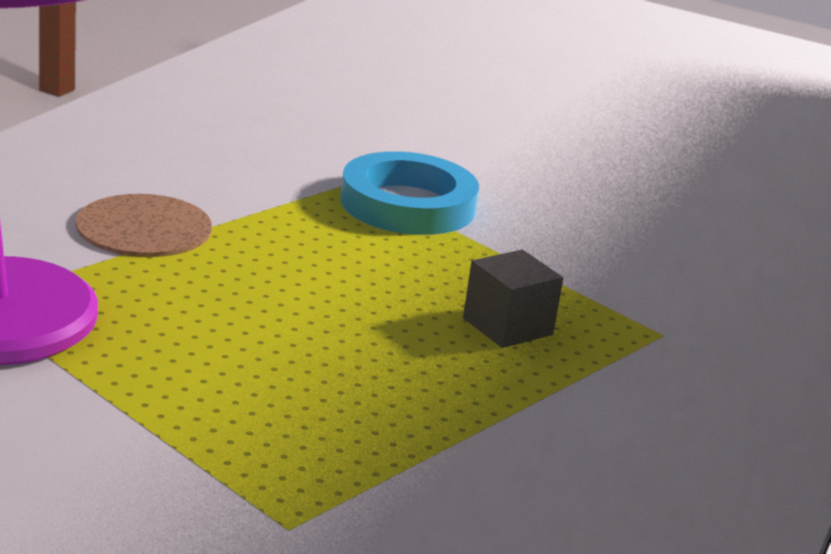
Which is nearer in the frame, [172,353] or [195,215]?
[172,353]

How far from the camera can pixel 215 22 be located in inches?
180.16

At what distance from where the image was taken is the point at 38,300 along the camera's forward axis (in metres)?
1.003

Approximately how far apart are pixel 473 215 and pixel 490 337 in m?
0.201

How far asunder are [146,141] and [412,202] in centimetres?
26.4

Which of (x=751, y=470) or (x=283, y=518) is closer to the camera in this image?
(x=283, y=518)

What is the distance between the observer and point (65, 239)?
112.6 centimetres

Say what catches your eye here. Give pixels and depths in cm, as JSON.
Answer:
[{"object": "cube", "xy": [512, 298], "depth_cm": 103.8}]

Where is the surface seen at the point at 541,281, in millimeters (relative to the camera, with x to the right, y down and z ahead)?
(89, 3, 1049)

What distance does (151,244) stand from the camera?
1.126 metres

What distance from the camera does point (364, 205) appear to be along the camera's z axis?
1206 millimetres

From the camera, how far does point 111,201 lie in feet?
3.884

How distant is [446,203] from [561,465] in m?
0.331

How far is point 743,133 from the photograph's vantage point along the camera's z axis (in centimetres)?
150.0

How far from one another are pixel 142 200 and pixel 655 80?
0.657 meters

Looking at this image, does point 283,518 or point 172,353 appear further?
point 172,353

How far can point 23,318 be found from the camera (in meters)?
0.979

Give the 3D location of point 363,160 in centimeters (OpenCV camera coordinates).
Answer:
(-4.4, -9.9, 126.4)
